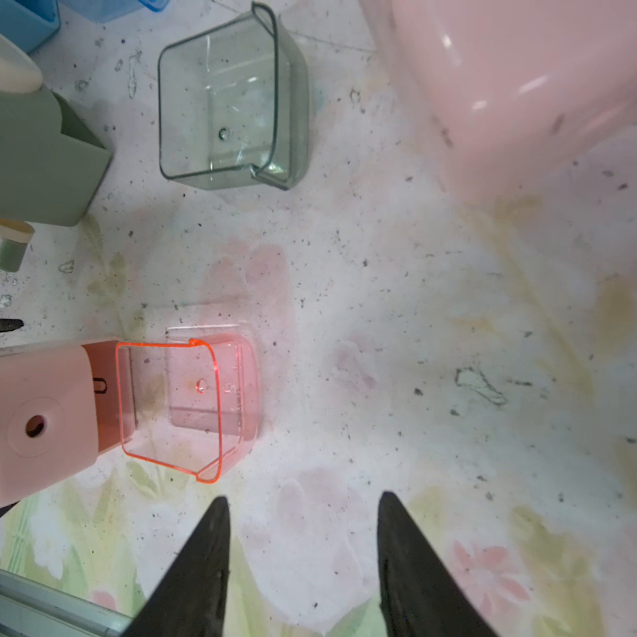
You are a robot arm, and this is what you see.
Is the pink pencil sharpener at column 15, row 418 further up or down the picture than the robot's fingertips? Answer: Up.
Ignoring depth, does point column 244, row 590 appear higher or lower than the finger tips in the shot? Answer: Lower.
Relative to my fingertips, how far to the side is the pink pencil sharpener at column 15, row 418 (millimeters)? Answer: Left by 111 millimeters.
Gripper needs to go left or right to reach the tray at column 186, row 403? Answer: Left.
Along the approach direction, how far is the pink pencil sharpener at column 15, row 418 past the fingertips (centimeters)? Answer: 4.3 centimeters.
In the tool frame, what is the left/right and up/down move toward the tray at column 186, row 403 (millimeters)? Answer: Left by 61 millimeters; down by 37 millimeters.
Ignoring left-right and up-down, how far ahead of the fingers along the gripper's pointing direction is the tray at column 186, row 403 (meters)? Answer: 0.085 meters.
